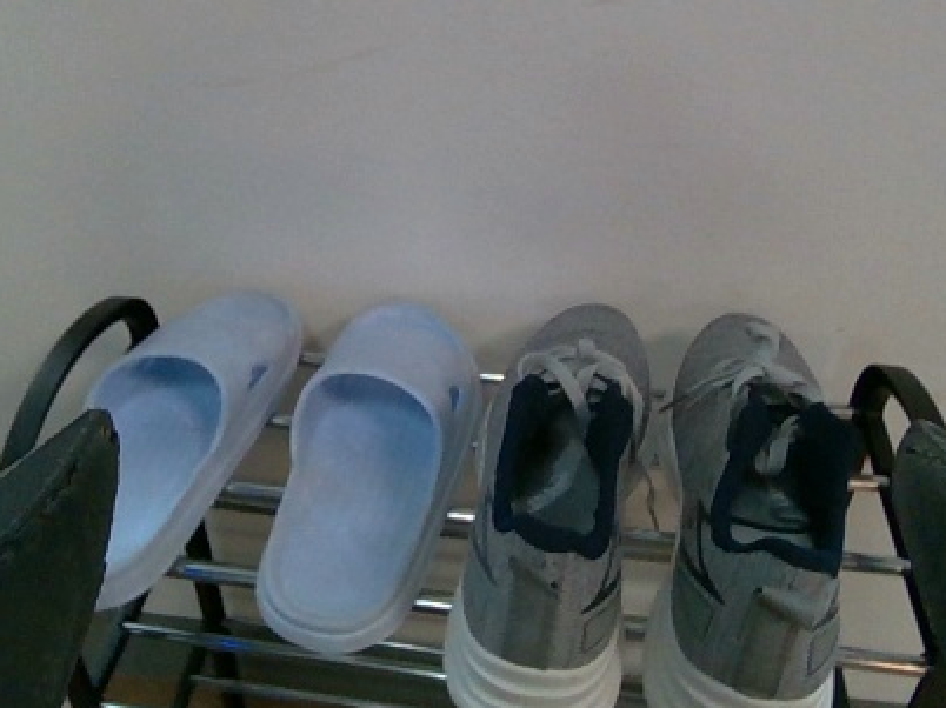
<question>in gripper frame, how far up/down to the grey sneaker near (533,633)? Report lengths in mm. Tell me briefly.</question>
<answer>Move 279 mm down.</answer>
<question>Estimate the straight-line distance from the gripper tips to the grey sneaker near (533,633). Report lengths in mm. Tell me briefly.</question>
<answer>That's about 337 mm.</answer>
